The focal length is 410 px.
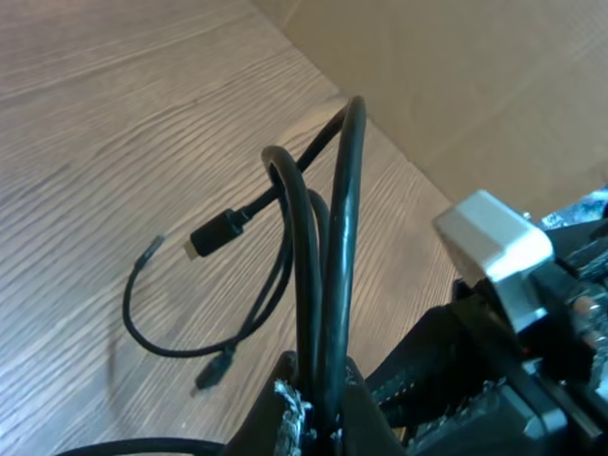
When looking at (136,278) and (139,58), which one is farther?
(139,58)

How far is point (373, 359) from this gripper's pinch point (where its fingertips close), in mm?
450

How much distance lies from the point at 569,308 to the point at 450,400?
84 millimetres

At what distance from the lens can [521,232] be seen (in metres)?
0.133

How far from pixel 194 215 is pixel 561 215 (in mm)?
620

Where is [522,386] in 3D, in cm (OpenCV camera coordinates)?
(8.4, 6.2, 15.4)

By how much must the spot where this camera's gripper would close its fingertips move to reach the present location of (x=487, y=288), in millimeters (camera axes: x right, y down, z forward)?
(60, -13, 46)

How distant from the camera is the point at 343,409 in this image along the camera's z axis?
0.072 meters

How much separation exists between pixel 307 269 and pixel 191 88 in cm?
55.2

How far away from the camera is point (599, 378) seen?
0.149 metres

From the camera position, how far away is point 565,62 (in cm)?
58.6

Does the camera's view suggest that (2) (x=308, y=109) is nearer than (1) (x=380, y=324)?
No

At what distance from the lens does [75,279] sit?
15.13 inches

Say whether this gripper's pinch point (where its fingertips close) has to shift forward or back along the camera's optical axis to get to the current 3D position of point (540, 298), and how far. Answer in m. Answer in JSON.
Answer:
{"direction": "forward", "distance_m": 0.037}

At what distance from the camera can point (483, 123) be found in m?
0.690

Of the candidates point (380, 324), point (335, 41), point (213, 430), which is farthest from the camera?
point (335, 41)

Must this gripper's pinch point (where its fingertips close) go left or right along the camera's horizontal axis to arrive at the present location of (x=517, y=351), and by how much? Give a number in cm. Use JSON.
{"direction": "right", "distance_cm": 8.5}

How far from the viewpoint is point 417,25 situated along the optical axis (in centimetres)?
65.6

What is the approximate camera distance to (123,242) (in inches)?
16.68

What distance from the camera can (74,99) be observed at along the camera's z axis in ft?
1.554

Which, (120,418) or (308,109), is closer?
(120,418)

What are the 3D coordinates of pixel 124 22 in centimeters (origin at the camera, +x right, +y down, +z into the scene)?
(-24.4, -28.1, 57.2)

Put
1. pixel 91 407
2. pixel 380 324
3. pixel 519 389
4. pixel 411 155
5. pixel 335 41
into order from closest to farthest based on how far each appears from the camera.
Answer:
pixel 519 389, pixel 91 407, pixel 380 324, pixel 335 41, pixel 411 155

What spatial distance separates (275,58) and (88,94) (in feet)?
1.111

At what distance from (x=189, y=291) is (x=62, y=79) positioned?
285 mm

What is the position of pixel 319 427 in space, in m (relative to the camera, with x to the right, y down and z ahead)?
(0.003, 0.037, 0.077)

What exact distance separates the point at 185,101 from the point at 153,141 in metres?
0.090
